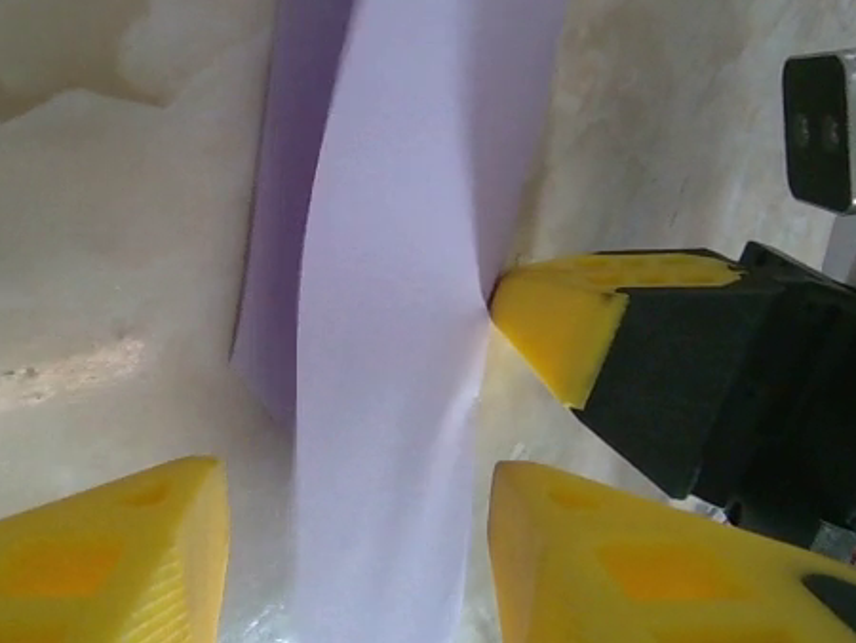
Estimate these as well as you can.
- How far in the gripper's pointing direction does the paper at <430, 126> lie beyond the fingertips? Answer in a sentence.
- Projected onto the approach axis, the distance from the fingertips to the paper at <430, 126> comes to 10 centimeters.
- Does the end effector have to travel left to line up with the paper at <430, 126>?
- no
